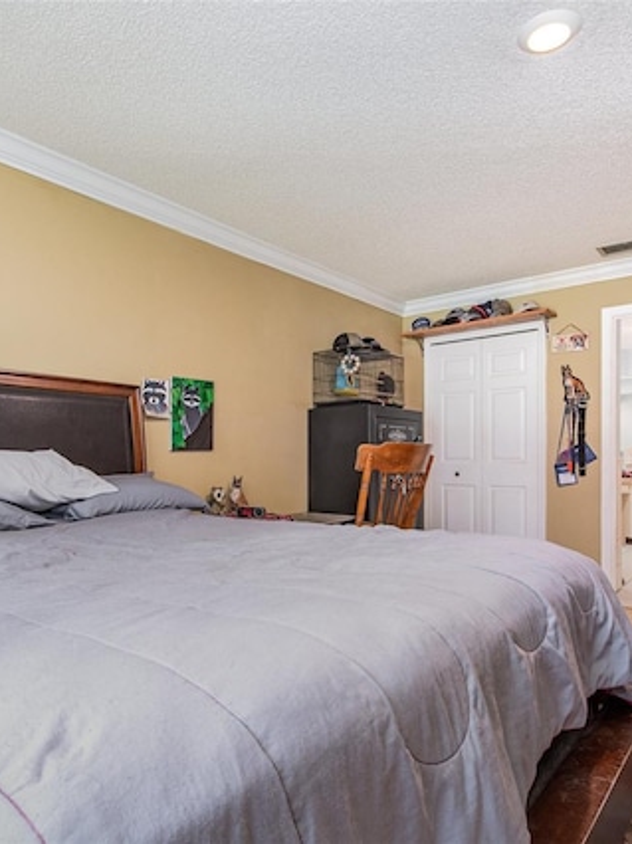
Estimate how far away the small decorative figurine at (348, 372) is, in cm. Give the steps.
Edge pixels: (348, 353), (345, 396)
Physical span ≈ 31.1 cm
Span in pixels = √((348 − 345)² + (396 − 353)²) = 43 px
Focal length ≈ 570 px
Distance = focal length × physical span ÷ span in pixels = 570 × 31.1 ÷ 43 = 412.3 cm
